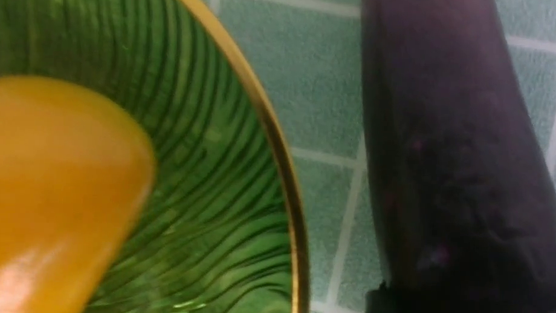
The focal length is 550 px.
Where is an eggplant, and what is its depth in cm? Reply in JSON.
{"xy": [483, 275], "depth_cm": 10.7}
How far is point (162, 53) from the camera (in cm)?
14.4
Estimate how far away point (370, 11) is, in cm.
12.9
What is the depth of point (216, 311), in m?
0.15
